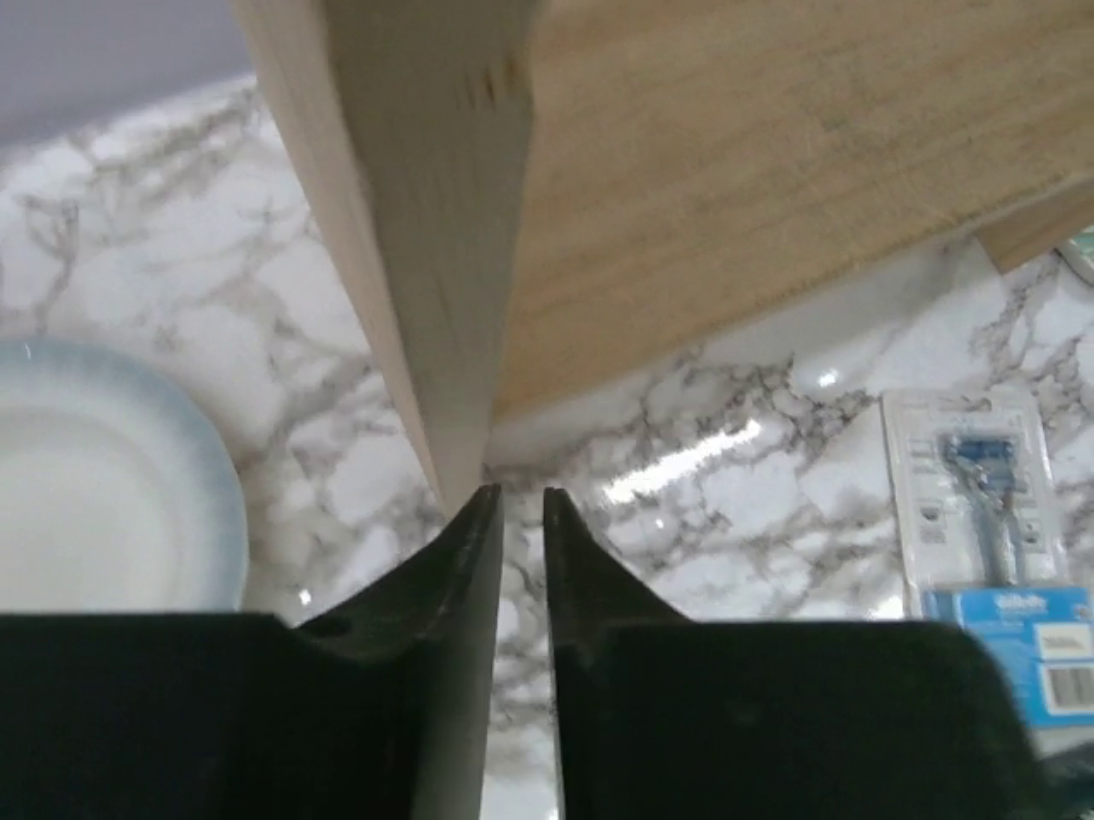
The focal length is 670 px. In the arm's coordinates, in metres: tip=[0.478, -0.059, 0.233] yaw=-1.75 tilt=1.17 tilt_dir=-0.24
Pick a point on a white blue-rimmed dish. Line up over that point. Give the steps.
White blue-rimmed dish: at (123, 516)
Going straight down, the gripper lands at: (491, 570)
Gap right in the picture ≈ -0.178 m
Gap up in the picture ≈ 0.023 m
Picture right, in the arm's axes = (cos(yaw), sin(yaw)) = (cos(-1.75), sin(-1.75)) = (-0.178, -0.984)
Picture up, in the arm's axes = (-sin(yaw), cos(yaw)) = (0.984, -0.178)
Move = gap right × picture right + gap up × picture up = -0.178 × (-0.178, -0.984) + 0.023 × (0.984, -0.178) = (0.054, 0.171) m
Goal = tip + move = (0.478, -0.059) + (0.054, 0.171) = (0.532, 0.112) m
Distance to move = √(0.054² + 0.171²) = 0.179 m
Already lined up (within 0.02 m)? 0.179 ≥ 0.02, so no
